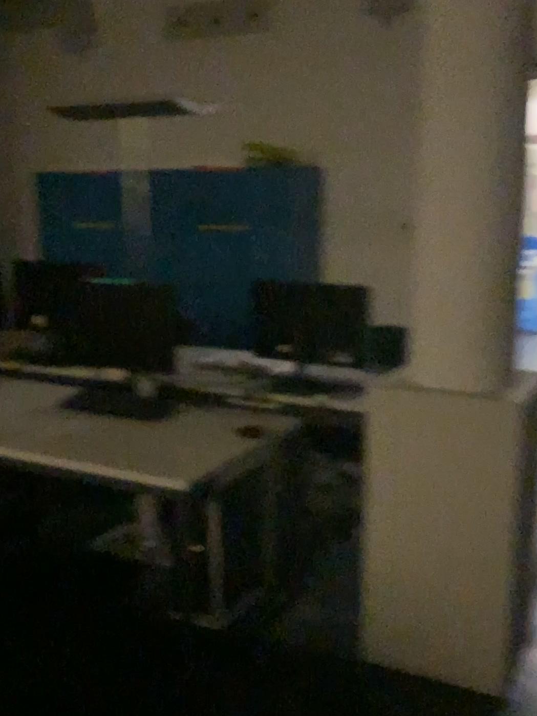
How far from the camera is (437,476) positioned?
259 cm

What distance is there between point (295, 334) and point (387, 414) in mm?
1014

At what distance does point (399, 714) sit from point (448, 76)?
75.4 inches

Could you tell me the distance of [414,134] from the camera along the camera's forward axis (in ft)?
8.24

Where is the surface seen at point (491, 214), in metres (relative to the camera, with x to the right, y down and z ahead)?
(0.67, -0.43, 2.51)

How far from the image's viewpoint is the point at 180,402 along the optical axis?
336 centimetres

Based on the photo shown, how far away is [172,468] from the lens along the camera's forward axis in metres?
2.59

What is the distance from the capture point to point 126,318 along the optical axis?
3.21m

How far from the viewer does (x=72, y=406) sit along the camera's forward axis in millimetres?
3230

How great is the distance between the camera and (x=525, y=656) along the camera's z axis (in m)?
2.74

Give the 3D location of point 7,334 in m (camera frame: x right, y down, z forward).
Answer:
(-1.40, -0.13, 4.38)

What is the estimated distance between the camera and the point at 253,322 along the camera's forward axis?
3623mm

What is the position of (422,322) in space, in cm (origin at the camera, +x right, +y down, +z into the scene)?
(48, -11, 260)

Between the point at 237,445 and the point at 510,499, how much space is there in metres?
0.90

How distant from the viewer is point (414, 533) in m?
2.66
